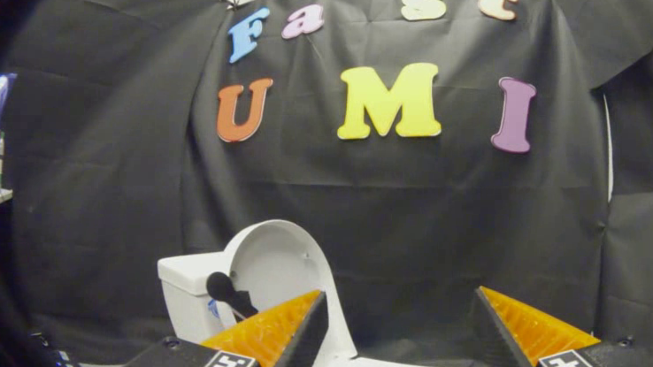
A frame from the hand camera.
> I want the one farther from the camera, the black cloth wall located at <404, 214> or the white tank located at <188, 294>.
The black cloth wall
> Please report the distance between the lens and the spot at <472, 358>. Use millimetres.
860 mm
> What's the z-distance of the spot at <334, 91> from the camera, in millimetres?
1143 mm
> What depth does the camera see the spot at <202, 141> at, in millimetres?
1344 mm
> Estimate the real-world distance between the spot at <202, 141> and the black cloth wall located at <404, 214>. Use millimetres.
1058 mm
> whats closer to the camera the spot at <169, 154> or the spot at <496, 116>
The spot at <496, 116>
